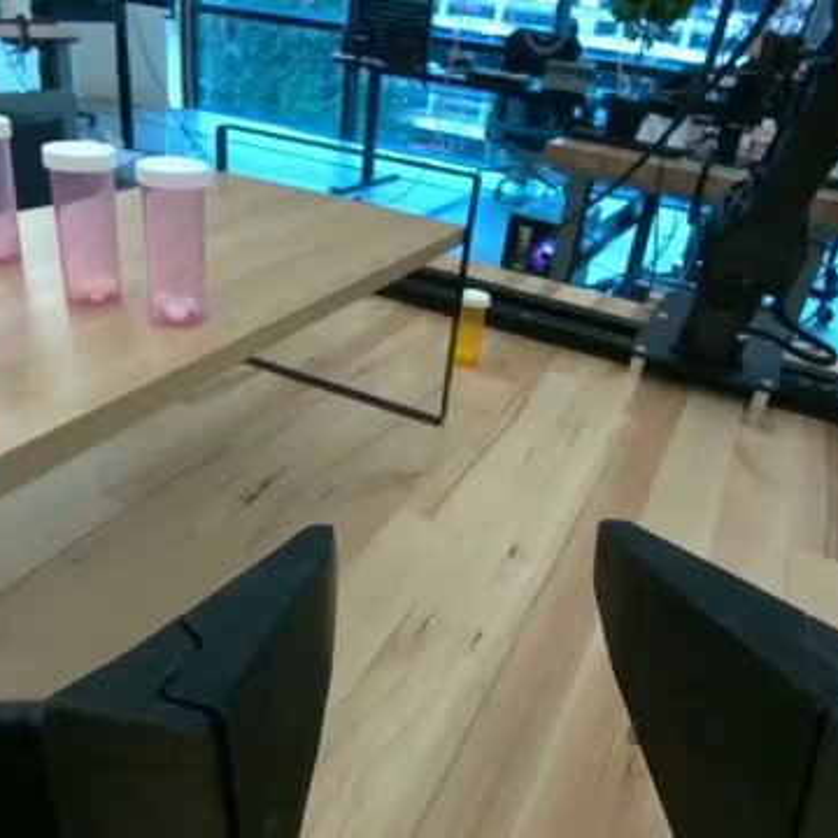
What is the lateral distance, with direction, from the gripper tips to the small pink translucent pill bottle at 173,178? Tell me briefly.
For the small pink translucent pill bottle at 173,178: 3.7 inches to the left.
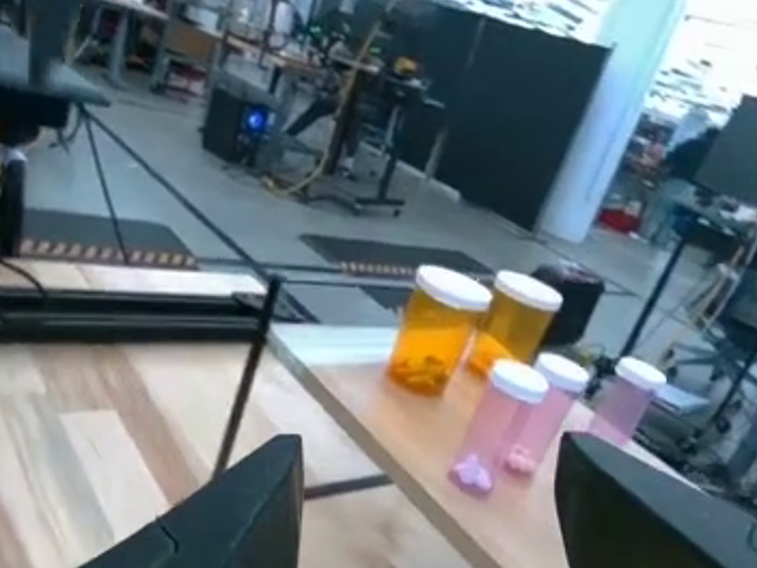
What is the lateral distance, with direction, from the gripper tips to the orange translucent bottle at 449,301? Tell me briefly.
For the orange translucent bottle at 449,301: 1.4 inches to the right.
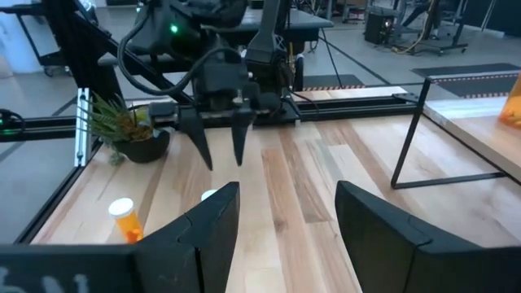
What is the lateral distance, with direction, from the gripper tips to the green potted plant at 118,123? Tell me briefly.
For the green potted plant at 118,123: 9.6 inches to the left.
